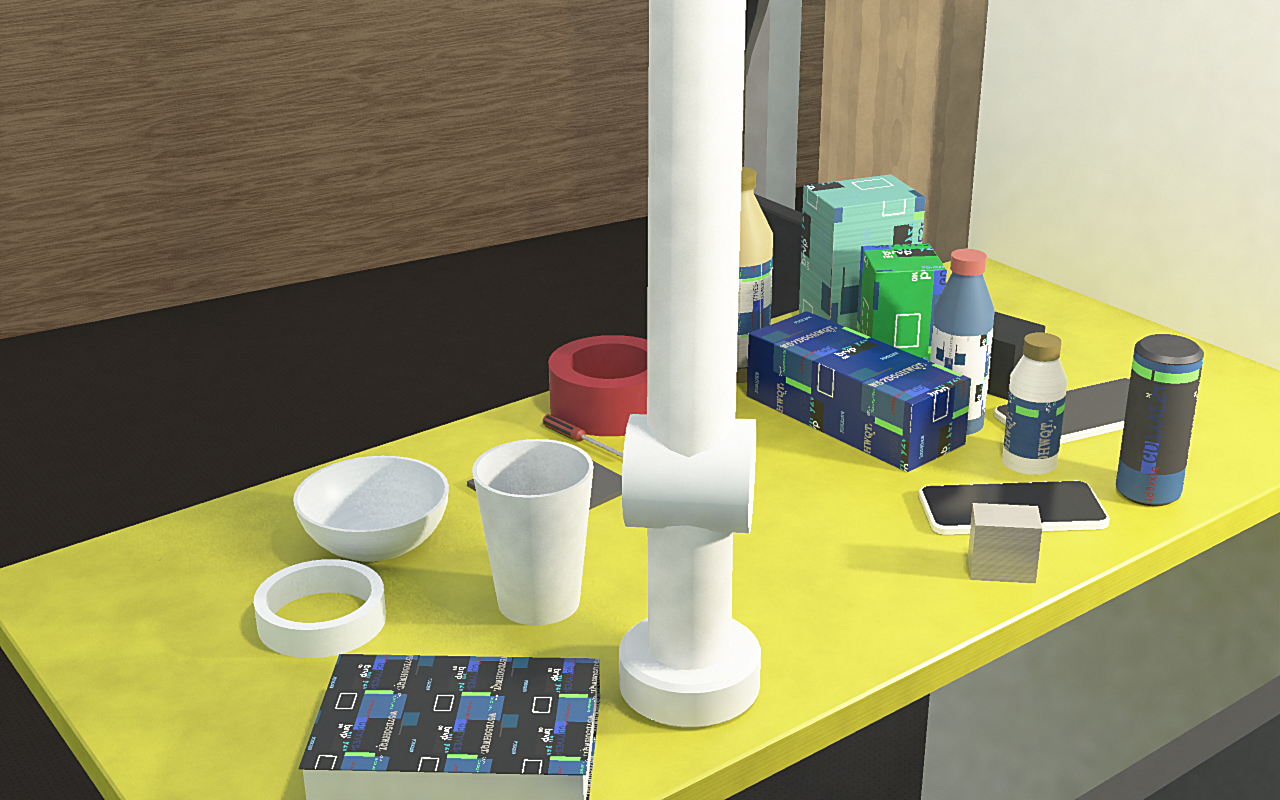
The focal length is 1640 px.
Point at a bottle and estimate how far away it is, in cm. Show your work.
Location: (1035, 407)
Edge pixels: (1028, 473), (1044, 333)
Apparent size = √((1044 − 1028)² + (473 − 333)²) = 141 px
Actual size ≈ 12.1 cm
Depth = focal length × actual size ÷ apparent size = 1640 × 12.1 ÷ 141 = 140.7 cm
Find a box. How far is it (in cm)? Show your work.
Location: (900, 295)
Edge pixels: (899, 348), (904, 244)
Apparent size = √((904 − 899)² + (348 − 244)²) = 104 px
Actual size ≈ 9.8 cm
Depth = focal length × actual size ÷ apparent size = 1640 × 9.8 ÷ 104 = 154.5 cm
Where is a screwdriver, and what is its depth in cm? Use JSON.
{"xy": [573, 432], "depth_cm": 144.2}
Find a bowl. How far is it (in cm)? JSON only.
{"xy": [372, 506], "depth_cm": 132.6}
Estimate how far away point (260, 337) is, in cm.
397.7
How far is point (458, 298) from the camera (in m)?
4.183
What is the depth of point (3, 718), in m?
2.640
